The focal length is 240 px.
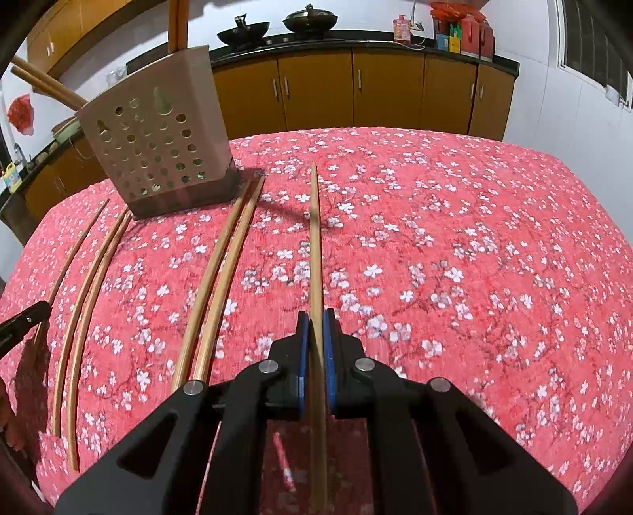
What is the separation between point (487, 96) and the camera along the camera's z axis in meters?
1.009

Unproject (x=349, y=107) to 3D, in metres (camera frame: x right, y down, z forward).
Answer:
(0.181, -0.807, 1.134)

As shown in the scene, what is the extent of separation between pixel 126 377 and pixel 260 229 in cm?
14.8

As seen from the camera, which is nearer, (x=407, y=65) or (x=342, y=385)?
(x=342, y=385)

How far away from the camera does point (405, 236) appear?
0.549 feet

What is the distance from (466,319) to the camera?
0.396ft

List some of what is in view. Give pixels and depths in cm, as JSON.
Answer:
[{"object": "holder", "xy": [158, 138], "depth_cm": 15.3}]

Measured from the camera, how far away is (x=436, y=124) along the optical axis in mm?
1206

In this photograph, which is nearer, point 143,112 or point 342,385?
point 342,385

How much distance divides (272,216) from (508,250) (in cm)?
19.4

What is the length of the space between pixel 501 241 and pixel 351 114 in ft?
4.167

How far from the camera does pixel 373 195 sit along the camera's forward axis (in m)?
0.202

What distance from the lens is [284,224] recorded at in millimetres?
183

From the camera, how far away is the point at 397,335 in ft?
0.396

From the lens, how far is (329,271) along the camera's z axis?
0.152m

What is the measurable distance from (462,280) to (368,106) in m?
1.316

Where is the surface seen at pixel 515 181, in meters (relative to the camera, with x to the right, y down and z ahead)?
(0.251, -0.096, 0.219)

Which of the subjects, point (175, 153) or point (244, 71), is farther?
point (244, 71)
